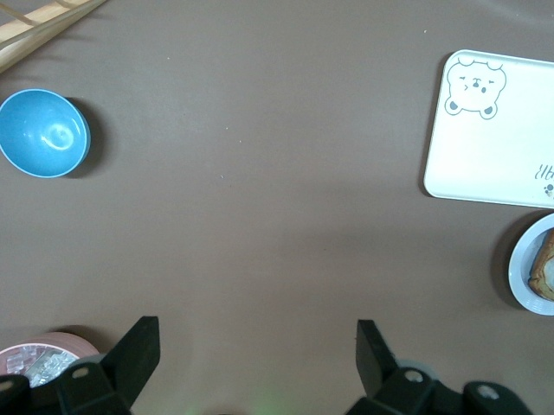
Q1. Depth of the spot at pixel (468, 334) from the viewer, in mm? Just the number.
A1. 713

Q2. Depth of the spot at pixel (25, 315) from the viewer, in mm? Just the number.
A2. 619

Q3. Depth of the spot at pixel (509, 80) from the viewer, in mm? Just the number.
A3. 616

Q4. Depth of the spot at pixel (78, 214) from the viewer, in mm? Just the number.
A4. 594

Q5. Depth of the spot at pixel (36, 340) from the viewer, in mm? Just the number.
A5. 578

